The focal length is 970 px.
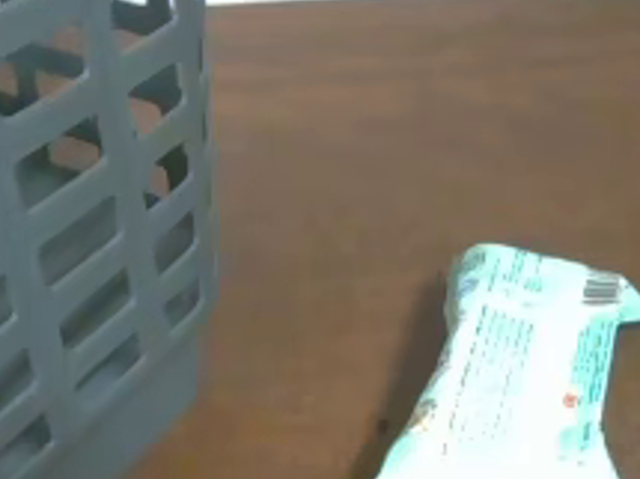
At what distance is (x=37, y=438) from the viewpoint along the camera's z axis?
26.4 cm

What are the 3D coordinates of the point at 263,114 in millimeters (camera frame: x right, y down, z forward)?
(-26, -61, 497)

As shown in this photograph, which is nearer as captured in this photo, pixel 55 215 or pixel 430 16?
pixel 55 215

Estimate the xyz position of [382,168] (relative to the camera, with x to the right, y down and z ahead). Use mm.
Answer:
(30, -32, 450)

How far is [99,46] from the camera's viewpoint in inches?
8.97

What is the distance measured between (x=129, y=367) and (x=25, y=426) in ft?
0.129

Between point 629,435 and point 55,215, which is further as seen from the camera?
point 629,435

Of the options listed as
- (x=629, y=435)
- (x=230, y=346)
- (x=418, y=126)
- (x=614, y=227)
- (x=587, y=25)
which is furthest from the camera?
(x=587, y=25)

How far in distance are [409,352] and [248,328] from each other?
61 mm

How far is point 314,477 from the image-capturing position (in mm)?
304

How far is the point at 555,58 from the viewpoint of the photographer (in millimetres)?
527

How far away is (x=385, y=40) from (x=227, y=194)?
171 millimetres

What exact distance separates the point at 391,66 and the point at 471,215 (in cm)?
14.7

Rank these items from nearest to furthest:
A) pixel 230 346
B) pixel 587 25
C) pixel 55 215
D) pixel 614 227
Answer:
pixel 55 215, pixel 230 346, pixel 614 227, pixel 587 25

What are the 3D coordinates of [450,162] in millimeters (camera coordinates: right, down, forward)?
(62, -36, 448)

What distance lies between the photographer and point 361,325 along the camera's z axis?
36.1 centimetres

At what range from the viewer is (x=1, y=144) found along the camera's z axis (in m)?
0.211

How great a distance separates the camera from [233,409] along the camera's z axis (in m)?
0.333

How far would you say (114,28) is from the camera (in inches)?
9.09

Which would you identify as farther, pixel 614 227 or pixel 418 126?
pixel 418 126

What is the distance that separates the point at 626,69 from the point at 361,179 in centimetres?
17.5

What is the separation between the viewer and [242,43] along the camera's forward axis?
1.861 ft

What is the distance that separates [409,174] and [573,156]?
78 millimetres
